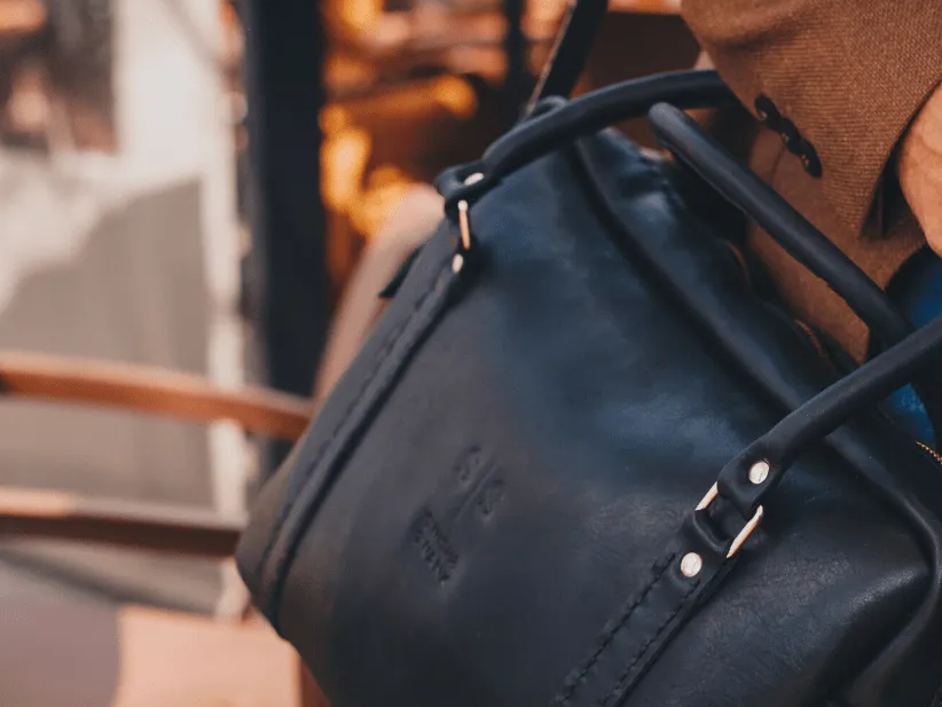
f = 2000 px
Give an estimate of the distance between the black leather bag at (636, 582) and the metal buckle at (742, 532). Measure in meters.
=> 0.06 metres
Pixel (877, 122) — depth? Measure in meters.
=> 0.81 metres
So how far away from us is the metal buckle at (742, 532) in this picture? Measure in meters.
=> 0.79 metres
